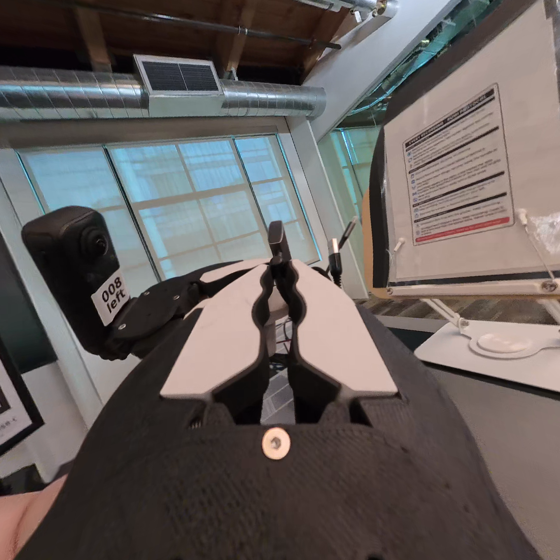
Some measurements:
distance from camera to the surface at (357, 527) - 4 centimetres
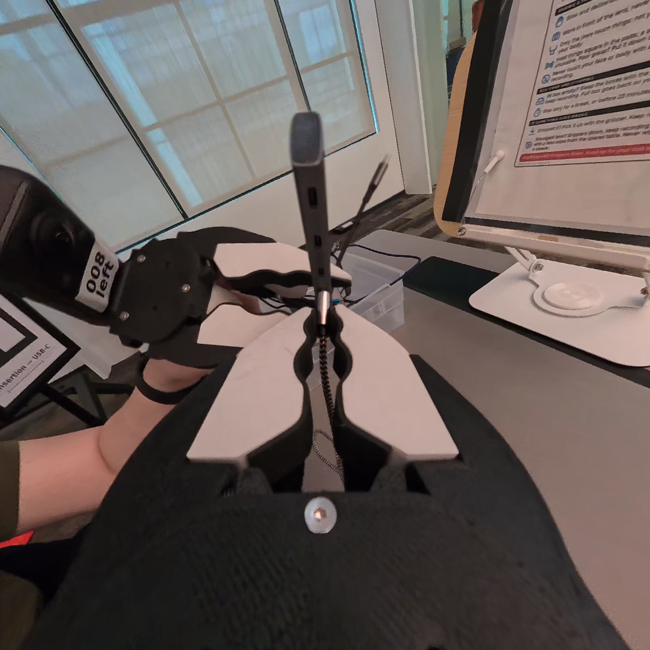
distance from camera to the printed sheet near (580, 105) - 25 centimetres
